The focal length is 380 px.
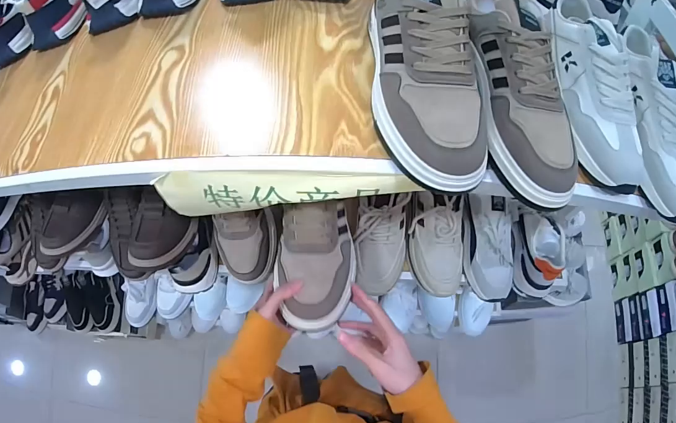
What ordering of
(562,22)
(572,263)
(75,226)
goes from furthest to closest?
(572,263) → (75,226) → (562,22)

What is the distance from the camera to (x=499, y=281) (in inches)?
25.64

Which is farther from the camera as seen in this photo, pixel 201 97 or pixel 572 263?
pixel 572 263

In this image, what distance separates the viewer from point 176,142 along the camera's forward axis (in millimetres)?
375

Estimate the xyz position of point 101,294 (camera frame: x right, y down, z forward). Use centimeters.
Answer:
(-71.1, 23.6, 97.0)

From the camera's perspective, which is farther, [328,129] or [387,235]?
[387,235]

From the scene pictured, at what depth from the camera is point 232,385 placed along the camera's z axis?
1.324ft

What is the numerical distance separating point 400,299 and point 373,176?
2.181 ft

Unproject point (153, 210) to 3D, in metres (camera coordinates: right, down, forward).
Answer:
(-0.284, -0.007, 0.542)

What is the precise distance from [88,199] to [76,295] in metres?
0.57

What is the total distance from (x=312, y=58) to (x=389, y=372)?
14.61 inches

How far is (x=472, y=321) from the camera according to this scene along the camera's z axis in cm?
97.1

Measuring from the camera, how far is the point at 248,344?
0.42 meters

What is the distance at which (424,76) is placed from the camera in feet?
1.08

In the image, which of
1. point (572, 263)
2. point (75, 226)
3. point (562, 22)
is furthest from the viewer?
point (572, 263)

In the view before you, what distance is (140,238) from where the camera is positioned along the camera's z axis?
50.4 centimetres

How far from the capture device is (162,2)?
1.432ft

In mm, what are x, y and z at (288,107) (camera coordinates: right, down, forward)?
(-49, -112, 395)

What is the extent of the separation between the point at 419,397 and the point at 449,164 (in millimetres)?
273

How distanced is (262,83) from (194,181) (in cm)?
13.7

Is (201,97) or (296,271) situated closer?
(201,97)

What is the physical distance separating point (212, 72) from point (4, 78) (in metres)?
0.43

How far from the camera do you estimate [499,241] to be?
2.089ft
